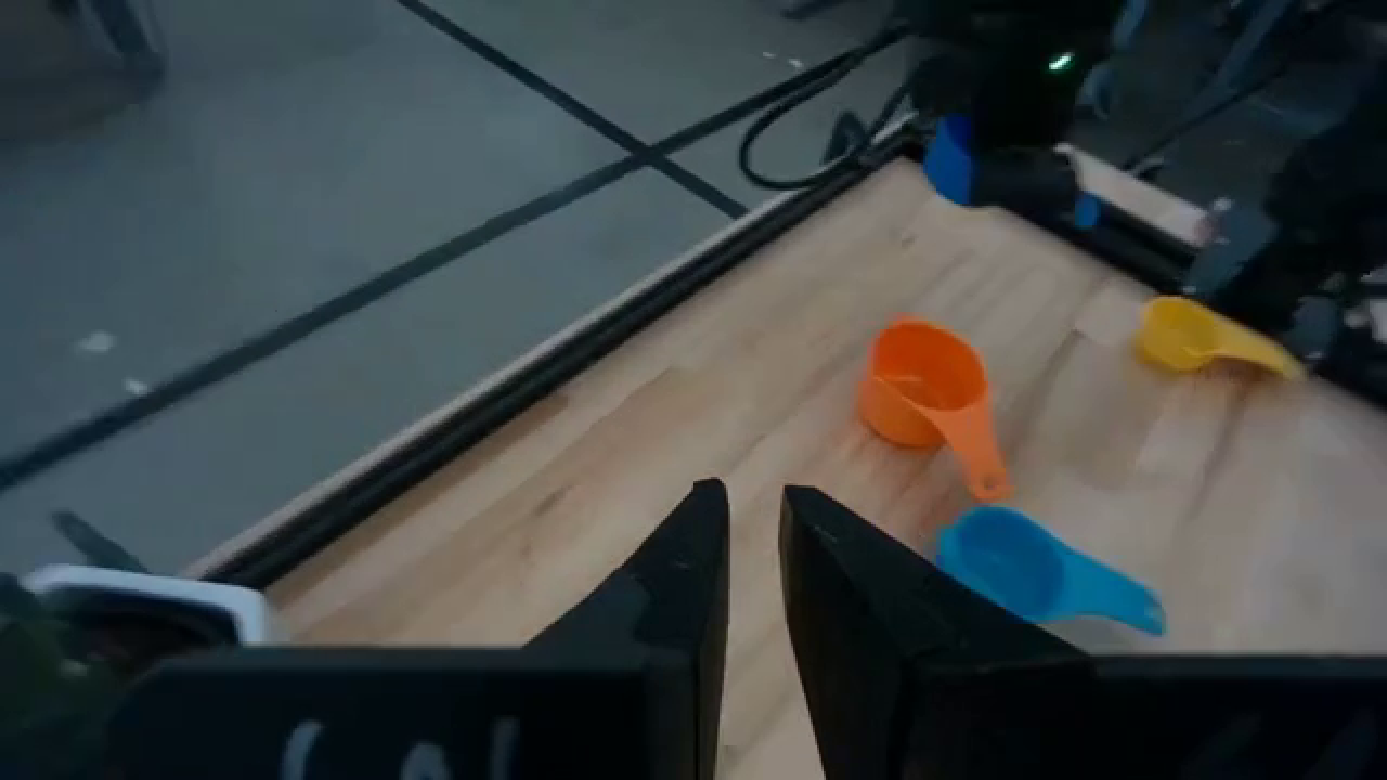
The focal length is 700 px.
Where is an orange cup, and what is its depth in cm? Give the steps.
Position in the image: (926, 419)
Opposite edges: (922, 447), (979, 360)
Size in pixels = √((979 - 922)² + (447 - 360)²) = 104 px
Real size ≈ 7.4 cm
Distance = focal length × real size / size in pixels = 700 × 7.4 / 104 = 49.8 cm
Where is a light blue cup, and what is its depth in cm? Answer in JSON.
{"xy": [1004, 555], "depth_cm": 43.3}
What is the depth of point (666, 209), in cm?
202.6
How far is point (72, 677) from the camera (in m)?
0.20
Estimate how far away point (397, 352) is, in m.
1.56
